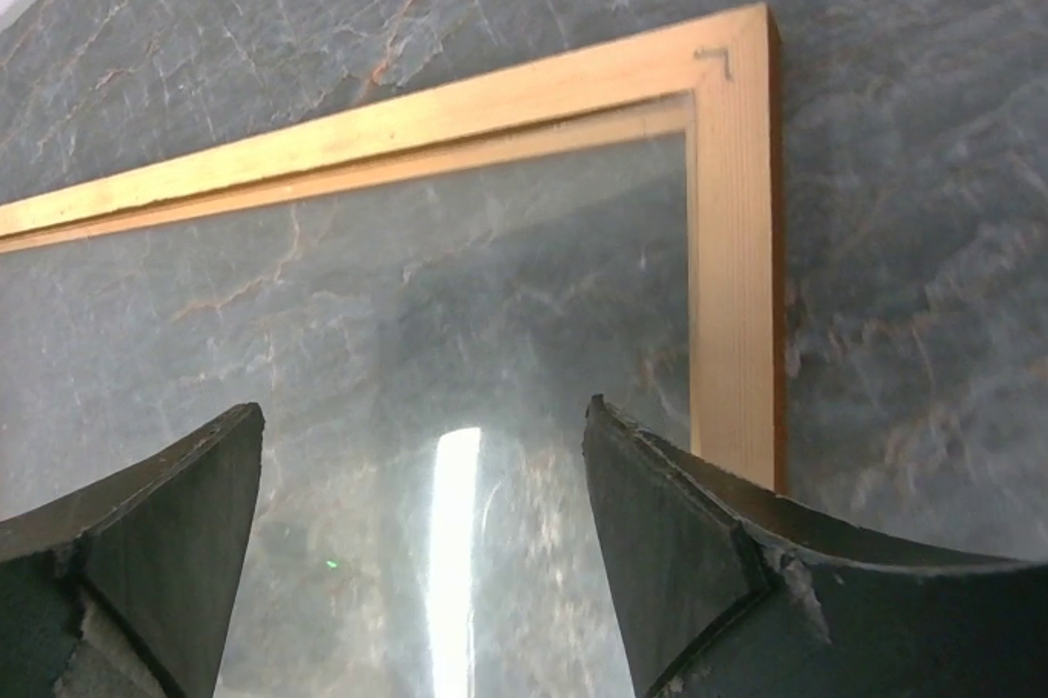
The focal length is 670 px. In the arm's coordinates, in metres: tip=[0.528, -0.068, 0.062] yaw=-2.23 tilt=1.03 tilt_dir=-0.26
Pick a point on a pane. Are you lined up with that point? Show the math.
Pane: at (420, 309)
Going straight down, the gripper lands at: (515, 403)
Error right in the picture ≈ -0.033 m
Error up in the picture ≈ 0.028 m
Picture right, in the arm's axes = (cos(yaw), sin(yaw)) = (cos(-2.23), sin(-2.23)) = (-0.612, -0.790)
Picture up, in the arm's axes = (-sin(yaw), cos(yaw)) = (0.790, -0.612)
Move = error right * picture right + error up * picture up = -0.033 * (-0.612, -0.790) + 0.028 * (0.790, -0.612) = (0.042, 0.009) m
New position = tip + move = (0.528, -0.068) + (0.042, 0.009) = (0.570, -0.059) m
Distance to move = sqrt(0.042^2 + 0.009^2) = 0.043 m
Lined up (within 0.02 m)? 0.043 >= 0.02, so no
